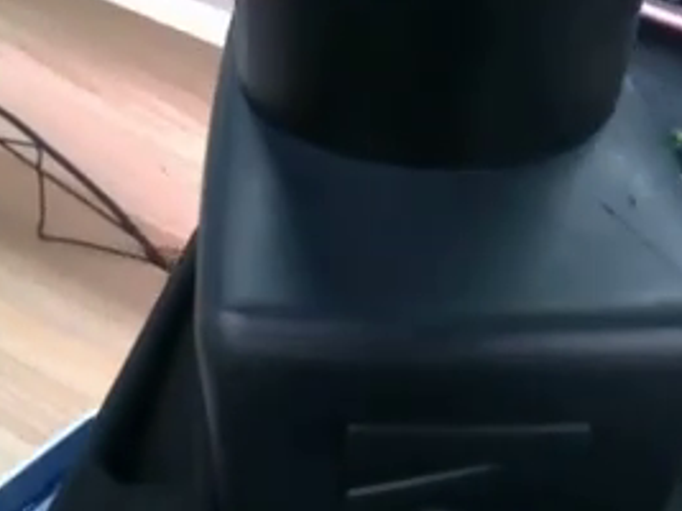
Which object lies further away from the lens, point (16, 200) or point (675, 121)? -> point (675, 121)
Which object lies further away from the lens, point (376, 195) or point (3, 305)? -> point (3, 305)
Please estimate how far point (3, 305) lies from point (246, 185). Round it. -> approximately 17 inches
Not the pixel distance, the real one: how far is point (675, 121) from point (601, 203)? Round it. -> approximately 78 inches
